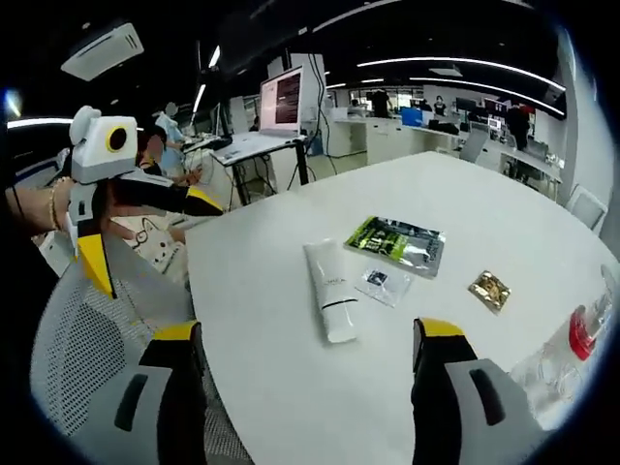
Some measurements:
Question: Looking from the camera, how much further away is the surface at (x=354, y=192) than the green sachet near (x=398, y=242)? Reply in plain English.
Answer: The gap is 19.9 cm.

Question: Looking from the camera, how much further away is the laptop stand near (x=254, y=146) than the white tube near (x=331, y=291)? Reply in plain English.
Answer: The gap is 36.2 cm.

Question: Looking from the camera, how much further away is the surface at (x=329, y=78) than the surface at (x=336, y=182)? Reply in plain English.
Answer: The gap is 366.9 cm.

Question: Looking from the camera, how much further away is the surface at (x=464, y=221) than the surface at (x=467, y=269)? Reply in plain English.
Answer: The gap is 10.4 cm.

